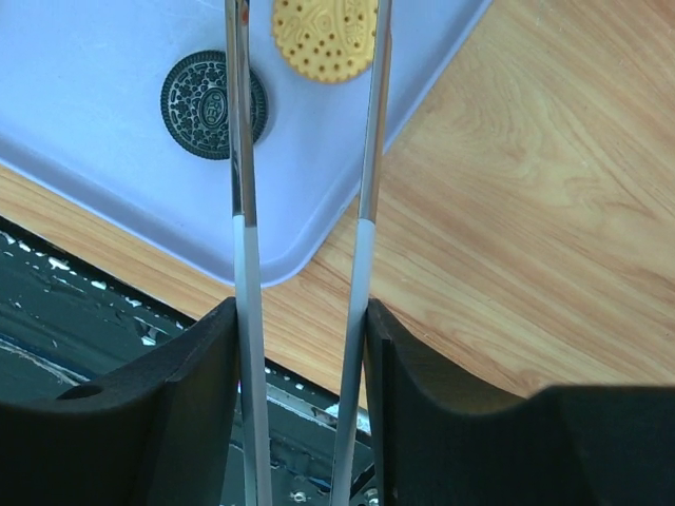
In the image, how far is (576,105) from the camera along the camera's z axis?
216 mm

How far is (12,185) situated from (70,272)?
2.05 inches

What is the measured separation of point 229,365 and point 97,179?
14.1 cm

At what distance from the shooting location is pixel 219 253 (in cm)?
23.4

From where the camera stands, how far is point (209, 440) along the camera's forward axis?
10.5 centimetres

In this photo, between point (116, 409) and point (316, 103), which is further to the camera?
point (316, 103)

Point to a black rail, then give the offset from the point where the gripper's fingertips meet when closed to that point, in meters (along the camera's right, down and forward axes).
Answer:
[37,306], offset (-0.155, 0.011, 0.096)

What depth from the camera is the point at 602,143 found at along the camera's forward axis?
0.224 m

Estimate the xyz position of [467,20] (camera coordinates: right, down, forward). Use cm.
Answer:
(5.4, -9.7, 19.0)

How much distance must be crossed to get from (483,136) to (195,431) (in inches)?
7.30

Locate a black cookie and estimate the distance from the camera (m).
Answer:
(214, 104), 0.193 m

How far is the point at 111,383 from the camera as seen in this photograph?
0.259 feet

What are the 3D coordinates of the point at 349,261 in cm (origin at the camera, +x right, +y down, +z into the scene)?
(0.6, 0.5, 24.3)

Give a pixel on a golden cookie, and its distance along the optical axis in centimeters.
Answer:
(325, 37), 18.7 centimeters

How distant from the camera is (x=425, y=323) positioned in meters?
0.261

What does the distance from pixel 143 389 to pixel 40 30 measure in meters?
0.190

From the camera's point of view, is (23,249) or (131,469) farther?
(23,249)

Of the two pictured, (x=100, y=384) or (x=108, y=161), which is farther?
(x=108, y=161)

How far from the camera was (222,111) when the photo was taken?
194 mm

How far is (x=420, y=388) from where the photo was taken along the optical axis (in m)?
0.076
